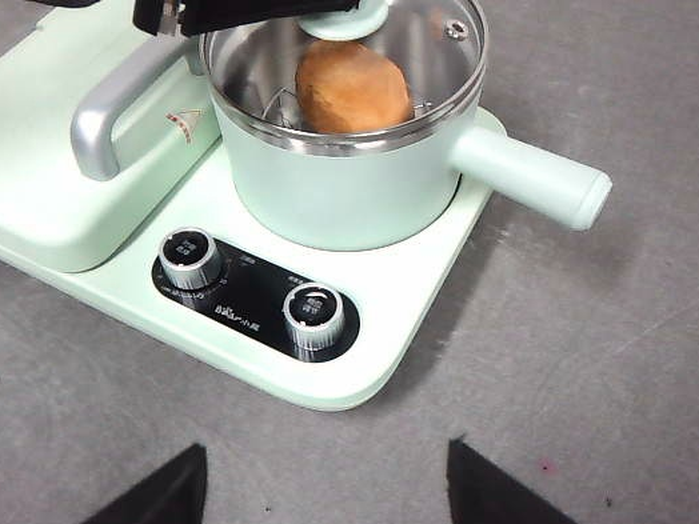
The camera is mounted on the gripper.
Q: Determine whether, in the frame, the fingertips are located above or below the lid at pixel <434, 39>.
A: below
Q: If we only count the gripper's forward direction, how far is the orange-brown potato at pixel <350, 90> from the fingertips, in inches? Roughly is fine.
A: 10
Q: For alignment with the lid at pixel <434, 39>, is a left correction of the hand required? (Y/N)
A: N
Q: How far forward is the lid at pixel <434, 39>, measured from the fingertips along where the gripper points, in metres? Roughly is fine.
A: 0.28
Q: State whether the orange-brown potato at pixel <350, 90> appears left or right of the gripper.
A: right
